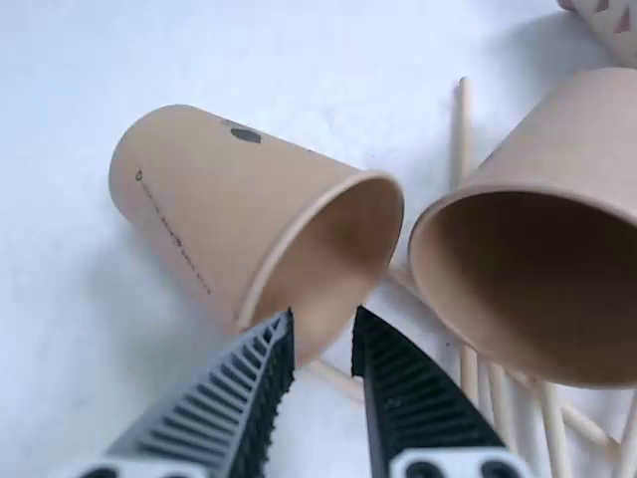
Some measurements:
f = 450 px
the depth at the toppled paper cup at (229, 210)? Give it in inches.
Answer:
4.4 in
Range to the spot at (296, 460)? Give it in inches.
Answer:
5.7 in
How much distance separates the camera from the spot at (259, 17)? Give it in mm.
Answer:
228 mm
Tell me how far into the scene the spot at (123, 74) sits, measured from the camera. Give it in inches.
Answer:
8.6 in
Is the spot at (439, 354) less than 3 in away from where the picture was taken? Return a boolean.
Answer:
false
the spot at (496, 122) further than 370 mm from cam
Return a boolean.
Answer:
false
